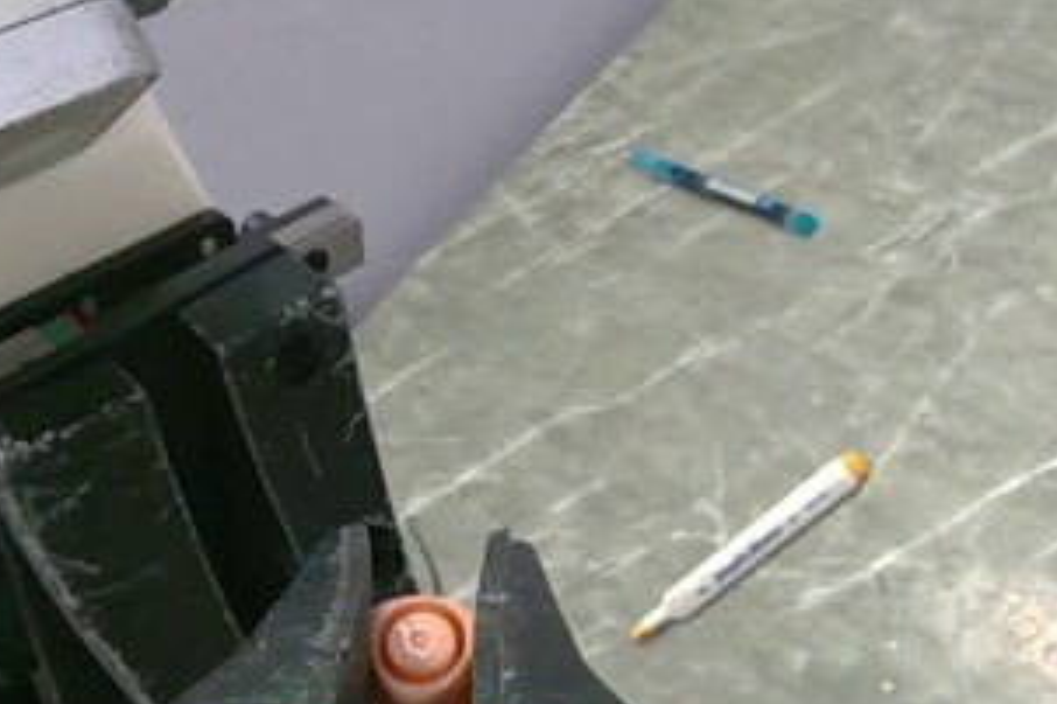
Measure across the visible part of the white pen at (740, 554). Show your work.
Actual size ≈ 11.2 cm
Endpoints: (636, 634), (864, 460)
Size in pixels = √((864 − 636)² + (634 − 460)²) = 287 px
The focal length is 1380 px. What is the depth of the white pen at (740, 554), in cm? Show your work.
Depth = focal length × actual size ÷ size in pixels = 1380 × 11.2 ÷ 287 = 53.9 cm
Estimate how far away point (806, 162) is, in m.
0.627
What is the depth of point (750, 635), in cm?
52.4
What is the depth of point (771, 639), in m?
0.518
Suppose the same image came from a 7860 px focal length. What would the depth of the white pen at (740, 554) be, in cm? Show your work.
Depth = focal length × actual size ÷ size in pixels = 7860 × 11.2 ÷ 287 = 306.7 cm
